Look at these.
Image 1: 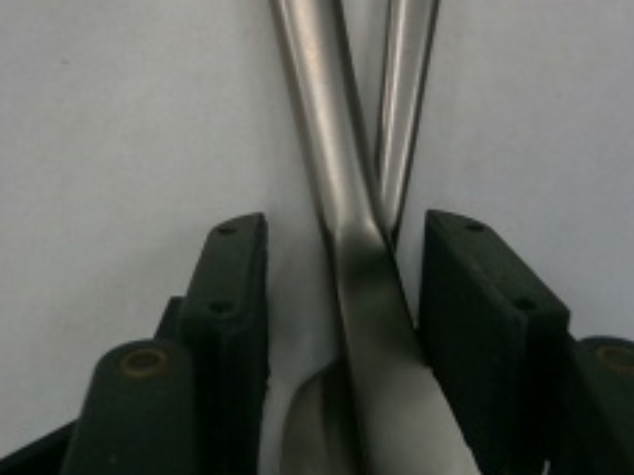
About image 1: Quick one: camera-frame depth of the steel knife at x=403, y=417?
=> Roughly 9.0 cm from the viewpoint.
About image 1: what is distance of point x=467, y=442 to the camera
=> It's about 8.2 cm away.
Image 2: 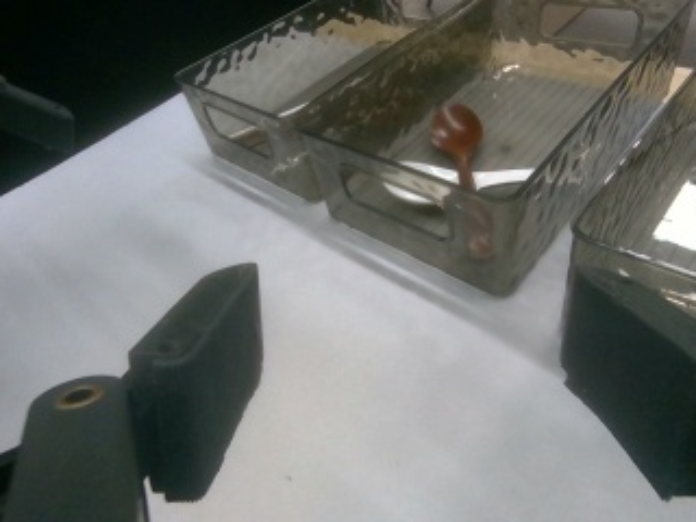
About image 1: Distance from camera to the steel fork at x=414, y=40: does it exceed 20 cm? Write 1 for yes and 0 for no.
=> 0
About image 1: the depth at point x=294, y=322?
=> About 11.0 cm from the camera.
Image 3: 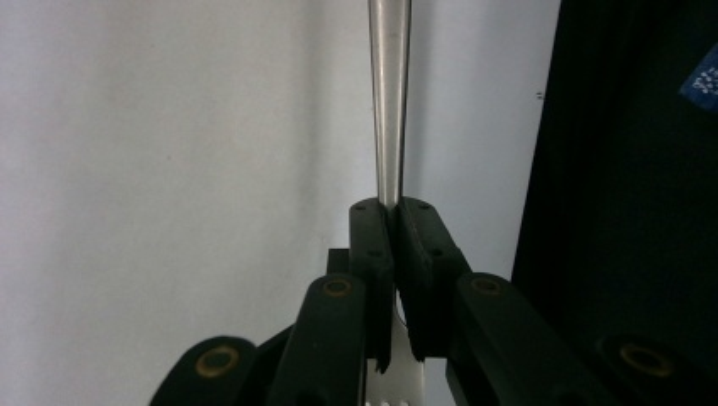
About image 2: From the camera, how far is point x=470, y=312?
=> Somewhere near 27.1 cm.
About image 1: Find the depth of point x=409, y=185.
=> That's 11.3 cm.
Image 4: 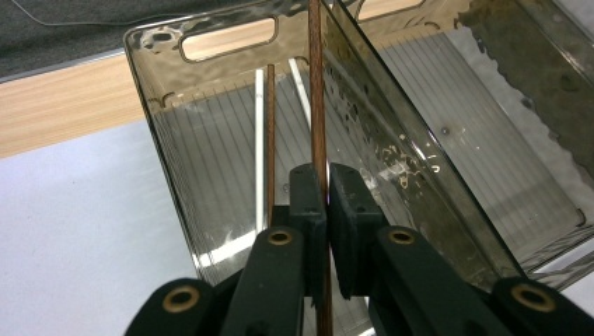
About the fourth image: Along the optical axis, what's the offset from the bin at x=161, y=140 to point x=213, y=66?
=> 8.3 cm farther.
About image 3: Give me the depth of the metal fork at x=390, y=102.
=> About 9.1 cm.
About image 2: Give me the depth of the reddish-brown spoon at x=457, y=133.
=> The camera is 35.8 cm from the reddish-brown spoon at x=457, y=133.
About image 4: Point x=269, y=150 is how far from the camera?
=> About 26.0 cm.
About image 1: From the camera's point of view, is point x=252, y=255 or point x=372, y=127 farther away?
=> Point x=372, y=127 is the more distant one.
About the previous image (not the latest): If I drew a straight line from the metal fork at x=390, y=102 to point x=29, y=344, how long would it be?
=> roughly 16.9 cm
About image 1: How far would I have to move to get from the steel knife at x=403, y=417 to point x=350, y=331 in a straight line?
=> It's about 1.8 cm.
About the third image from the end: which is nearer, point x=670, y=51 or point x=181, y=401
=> Point x=181, y=401 is nearer the lens.
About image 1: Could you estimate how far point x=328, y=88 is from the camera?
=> Close to 10.7 cm.
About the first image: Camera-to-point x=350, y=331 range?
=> About 10.3 cm.
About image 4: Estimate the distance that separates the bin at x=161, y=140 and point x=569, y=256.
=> Looks like 30.1 cm.
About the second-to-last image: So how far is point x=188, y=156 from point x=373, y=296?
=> Approximately 10.8 cm.
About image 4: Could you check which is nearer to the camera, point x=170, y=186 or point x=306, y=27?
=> Point x=170, y=186, I think.
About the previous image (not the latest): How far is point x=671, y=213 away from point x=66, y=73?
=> The distance is about 26.1 cm.
